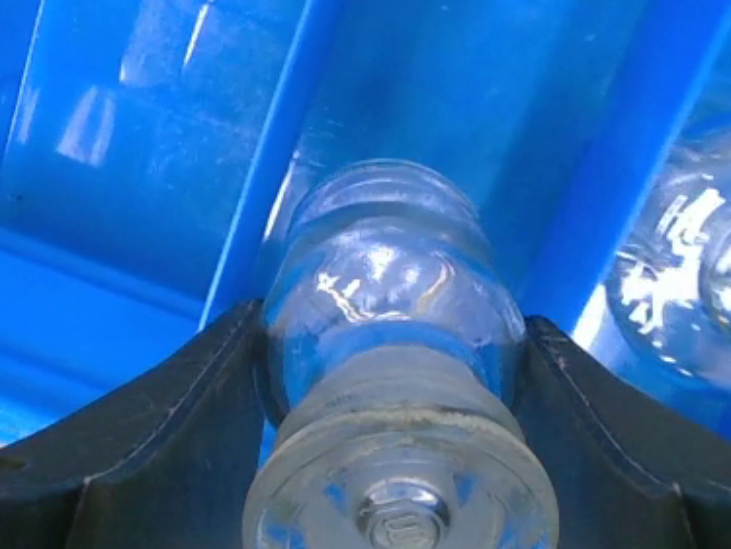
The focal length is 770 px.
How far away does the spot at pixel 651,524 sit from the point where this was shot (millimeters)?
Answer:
That's 62 mm.
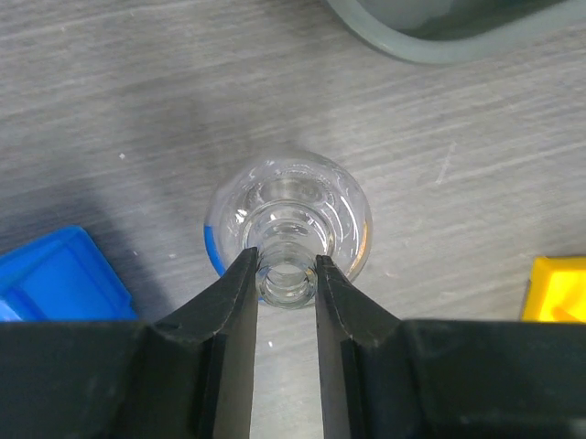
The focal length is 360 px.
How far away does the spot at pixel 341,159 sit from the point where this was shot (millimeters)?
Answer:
That's 214 mm.
